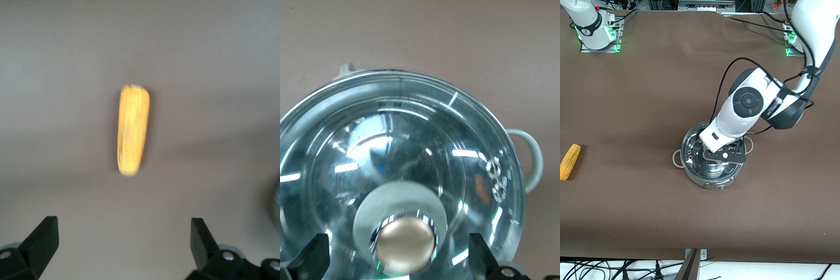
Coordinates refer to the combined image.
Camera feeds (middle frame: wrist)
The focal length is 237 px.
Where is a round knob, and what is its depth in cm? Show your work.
Pixel: (404, 244)
Opposite edges: (375, 244), (435, 244)
Size in pixels = 435 - 375 = 60 px
Real size ≈ 4.0 cm
Depth = focal length * real size / size in pixels = 237 * 4.0 / 60 = 15.8 cm
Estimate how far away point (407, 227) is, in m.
0.154
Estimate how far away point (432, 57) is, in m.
0.331
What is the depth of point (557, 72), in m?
0.359
